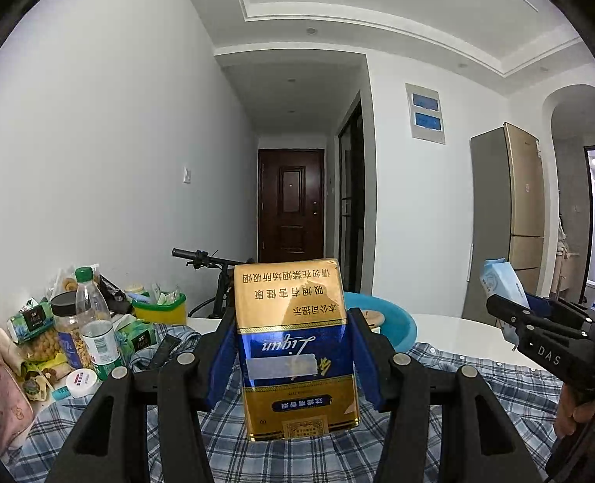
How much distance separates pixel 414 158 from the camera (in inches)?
62.26

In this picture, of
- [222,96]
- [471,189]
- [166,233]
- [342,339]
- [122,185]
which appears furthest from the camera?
[222,96]

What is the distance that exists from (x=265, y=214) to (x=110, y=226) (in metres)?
3.70

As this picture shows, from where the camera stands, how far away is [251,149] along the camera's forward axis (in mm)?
3548

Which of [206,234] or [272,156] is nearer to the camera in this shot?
[206,234]

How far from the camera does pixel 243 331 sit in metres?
0.10

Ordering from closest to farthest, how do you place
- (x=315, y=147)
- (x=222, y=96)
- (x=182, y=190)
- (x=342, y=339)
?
(x=342, y=339)
(x=182, y=190)
(x=222, y=96)
(x=315, y=147)

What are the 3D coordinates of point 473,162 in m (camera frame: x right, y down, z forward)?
(1.504, -0.694, 1.549)

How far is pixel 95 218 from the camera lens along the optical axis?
0.59 m

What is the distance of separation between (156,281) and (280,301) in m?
1.14

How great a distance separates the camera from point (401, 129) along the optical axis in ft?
5.09

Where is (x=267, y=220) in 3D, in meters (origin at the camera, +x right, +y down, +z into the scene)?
(-0.551, -0.390, 4.357)

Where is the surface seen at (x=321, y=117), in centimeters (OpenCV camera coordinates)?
(36.2, -185.7, 323.3)

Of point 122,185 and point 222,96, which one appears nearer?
point 122,185

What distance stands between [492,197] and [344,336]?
1.99 m

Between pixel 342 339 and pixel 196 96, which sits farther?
pixel 196 96

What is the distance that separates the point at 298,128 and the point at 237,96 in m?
1.59

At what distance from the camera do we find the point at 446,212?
1631mm

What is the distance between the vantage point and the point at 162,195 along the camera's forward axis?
3.486ft

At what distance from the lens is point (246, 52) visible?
1486 millimetres

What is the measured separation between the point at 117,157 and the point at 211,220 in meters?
1.22

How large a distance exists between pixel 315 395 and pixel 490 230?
2.02 m

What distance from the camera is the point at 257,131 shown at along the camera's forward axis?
3915mm
